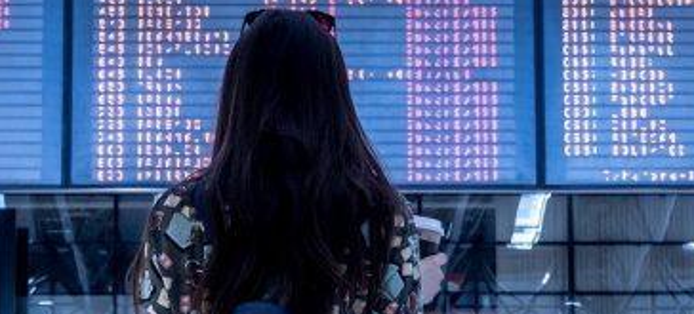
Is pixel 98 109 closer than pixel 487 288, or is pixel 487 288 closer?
pixel 98 109

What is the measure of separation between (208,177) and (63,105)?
218 inches

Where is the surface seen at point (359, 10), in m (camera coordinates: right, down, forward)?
(0.05, -0.65, 8.01)

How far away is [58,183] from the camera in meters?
7.76

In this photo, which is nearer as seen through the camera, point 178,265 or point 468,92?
point 178,265

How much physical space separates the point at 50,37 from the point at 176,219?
5604 mm

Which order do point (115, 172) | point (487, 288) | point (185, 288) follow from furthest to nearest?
point (487, 288)
point (115, 172)
point (185, 288)

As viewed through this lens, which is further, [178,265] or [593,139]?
[593,139]

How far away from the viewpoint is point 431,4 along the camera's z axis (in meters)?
8.04

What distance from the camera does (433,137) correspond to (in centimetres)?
789

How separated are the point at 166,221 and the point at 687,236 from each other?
1710 cm

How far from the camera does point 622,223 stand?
19.3 metres

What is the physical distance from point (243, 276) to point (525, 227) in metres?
16.6

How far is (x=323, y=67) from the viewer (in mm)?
2439

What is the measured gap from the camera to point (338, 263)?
2354 millimetres

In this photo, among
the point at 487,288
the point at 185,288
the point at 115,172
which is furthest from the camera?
the point at 487,288

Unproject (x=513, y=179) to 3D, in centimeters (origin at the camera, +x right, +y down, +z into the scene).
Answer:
(72, 10, 790)

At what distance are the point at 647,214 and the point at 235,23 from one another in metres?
12.0

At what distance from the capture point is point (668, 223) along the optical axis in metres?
19.1

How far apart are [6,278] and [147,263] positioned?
5400 mm

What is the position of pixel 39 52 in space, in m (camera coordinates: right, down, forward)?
(-1.34, -0.46, 7.89)

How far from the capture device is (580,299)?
1898 cm

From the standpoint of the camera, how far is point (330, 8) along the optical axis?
7960 millimetres
